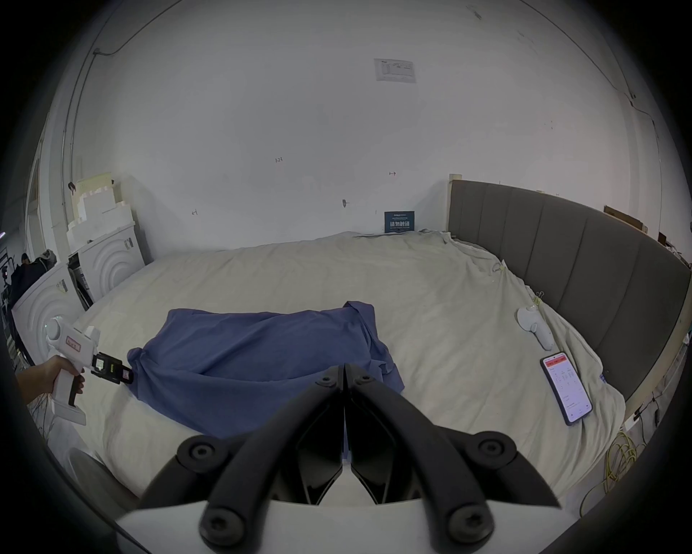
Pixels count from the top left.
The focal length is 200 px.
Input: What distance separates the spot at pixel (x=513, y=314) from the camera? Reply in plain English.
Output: Estimated at 39.8 cm.
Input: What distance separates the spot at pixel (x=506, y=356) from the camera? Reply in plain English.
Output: Estimated at 30.9 cm.
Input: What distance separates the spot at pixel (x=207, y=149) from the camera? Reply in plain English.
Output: Estimated at 89.1 cm.
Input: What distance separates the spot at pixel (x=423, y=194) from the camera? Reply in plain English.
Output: Estimated at 105.5 cm.
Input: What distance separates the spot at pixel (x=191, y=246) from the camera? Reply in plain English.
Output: Estimated at 116.9 cm.
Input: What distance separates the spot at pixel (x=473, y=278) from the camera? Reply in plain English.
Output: Estimated at 55.6 cm.
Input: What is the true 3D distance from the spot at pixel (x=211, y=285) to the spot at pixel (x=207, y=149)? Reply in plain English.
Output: Estimated: 90.3 cm.
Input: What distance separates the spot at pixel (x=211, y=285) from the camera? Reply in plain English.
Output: It's roughly 66.2 cm from the lens.
